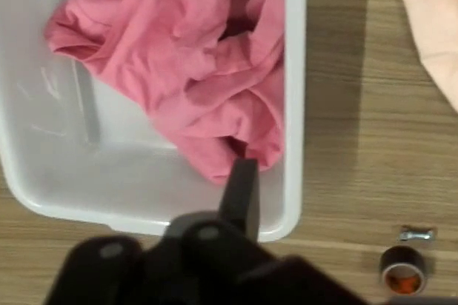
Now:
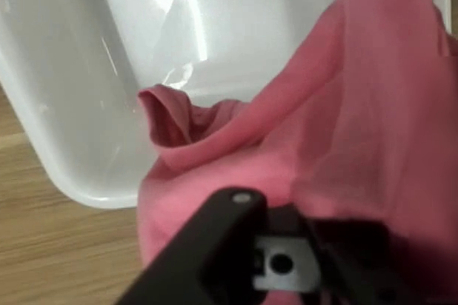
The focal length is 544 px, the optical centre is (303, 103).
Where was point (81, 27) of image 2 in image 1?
[64, 75]
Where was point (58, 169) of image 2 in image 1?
[13, 174]
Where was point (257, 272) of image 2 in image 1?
on the gripper
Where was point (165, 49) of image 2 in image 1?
[124, 104]
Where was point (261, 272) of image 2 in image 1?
on the gripper
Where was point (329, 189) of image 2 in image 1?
moved
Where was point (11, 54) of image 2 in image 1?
out of view
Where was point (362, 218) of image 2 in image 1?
on the gripper
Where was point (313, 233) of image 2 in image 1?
on the gripper
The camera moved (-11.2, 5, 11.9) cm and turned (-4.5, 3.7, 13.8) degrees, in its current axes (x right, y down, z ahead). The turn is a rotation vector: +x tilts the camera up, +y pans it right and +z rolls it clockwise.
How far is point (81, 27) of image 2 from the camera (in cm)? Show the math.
Match in image 1: (64, 75)
Lens distortion: small
With the camera's turn undone = (64, 75) rotated by (4.5, -3.7, -13.8) degrees = (15, 95)
Shift in y = 95 - 27 = 68 px
Pixels from centre = 95 - 103 = -8 px
Depth = (focal length × move down - pixels from centre × move ahead) / shift = (544 × 5 - (-8) × 11.9) / 68 = (2720 - (-95.2)) / 68 = 2815.2 / 68 = 41.4 cm
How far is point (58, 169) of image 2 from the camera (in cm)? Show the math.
Match in image 1: (13, 174)
Lens distortion: small
With the camera's turn undone = (13, 174) rotated by (4.5, -3.7, -13.8) degrees = (-8, 206)
Shift in x = -8 - 58 = -66 px
Pixels from centre = -8 - 303 = -311 px
Depth = (focal length × move right - pixels from centre × move ahead) / shift = (544 × (-11.2) - (-311) × 11.9) / (-66) = (-6092.8 - (-3700.9)) / (-66) = -2391.9 / (-66) = 36.2 cm
